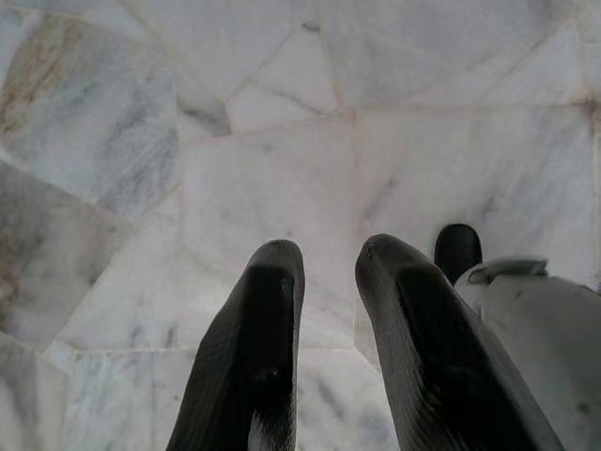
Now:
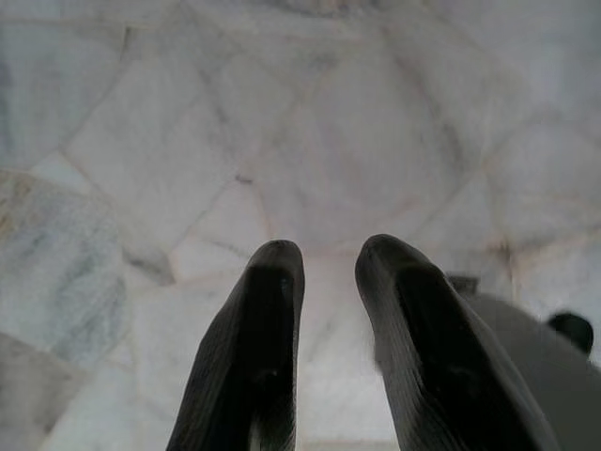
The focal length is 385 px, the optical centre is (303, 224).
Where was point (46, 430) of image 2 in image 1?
[90, 282]
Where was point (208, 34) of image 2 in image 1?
out of view
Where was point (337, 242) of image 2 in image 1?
[407, 94]
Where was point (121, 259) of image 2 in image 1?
[175, 109]
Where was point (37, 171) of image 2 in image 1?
[88, 19]
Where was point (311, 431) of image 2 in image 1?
hidden
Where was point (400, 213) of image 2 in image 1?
[477, 66]
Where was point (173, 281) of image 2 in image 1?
[229, 132]
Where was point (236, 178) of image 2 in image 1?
[302, 26]
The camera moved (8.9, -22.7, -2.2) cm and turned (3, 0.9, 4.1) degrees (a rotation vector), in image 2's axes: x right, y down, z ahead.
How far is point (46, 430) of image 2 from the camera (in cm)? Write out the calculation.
Same point in image 1: (90, 282)
Lens distortion: small
Without the rotation = (90, 282) rotated by (-3, -0.9, -4.1) degrees = (85, 319)
Shift in y = 319 - 430 = -111 px
Pixels from centre = 319 - 224 = 95 px
Depth = (focal length * move down - pixels from centre * move ahead) / shift = (385 * (-22.7) - 95 * (-2.2)) / (-111) = (-8739.5 - (-209)) / (-111) = -8530.5 / (-111) = 76.9 cm
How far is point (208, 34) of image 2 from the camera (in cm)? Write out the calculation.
Same point in image 1: out of view, so can't triangulate
Depth: about 73.3 cm
